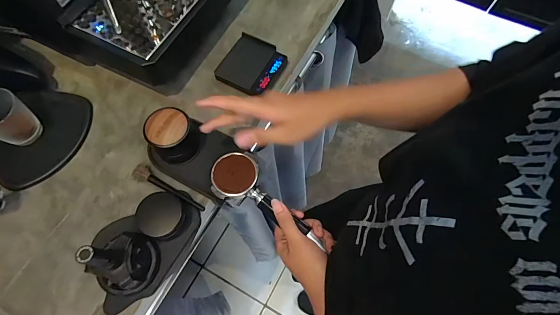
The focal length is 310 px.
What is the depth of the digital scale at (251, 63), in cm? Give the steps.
Edges: (267, 42), (235, 89)
Real span parallel to the image plane ≈ 9.9 cm
Span in the image = √((267 − 235)² + (89 − 42)²) = 57 px
Distance from the camera = focal length × real span / span in the image = 310 × 9.9 / 57 = 53.8 cm
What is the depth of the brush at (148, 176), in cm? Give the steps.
Edges: (132, 172), (204, 206)
Real span parallel to the image plane ≈ 11.9 cm
Span in the image = √((204 − 132)² + (206 − 172)²) = 80 px
Distance from the camera = focal length × real span / span in the image = 310 × 11.9 / 80 = 46.1 cm
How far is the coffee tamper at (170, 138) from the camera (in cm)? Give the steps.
Edges: (144, 138), (204, 138)
Real span parallel to the image plane ≈ 9.0 cm
Span in the image = 204 − 144 = 60 px
Distance from the camera = focal length × real span / span in the image = 310 × 9.0 / 60 = 46.5 cm
